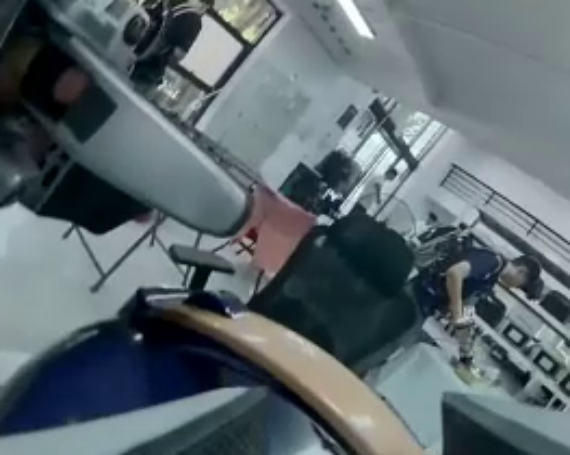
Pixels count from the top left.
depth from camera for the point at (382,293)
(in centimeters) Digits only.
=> 101.7
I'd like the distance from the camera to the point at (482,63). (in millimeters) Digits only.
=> 2297
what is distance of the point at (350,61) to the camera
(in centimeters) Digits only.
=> 446.8
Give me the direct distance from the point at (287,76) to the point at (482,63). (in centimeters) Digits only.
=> 278.6
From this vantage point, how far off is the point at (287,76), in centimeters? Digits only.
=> 443.7
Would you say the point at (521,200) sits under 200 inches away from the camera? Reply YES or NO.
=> NO
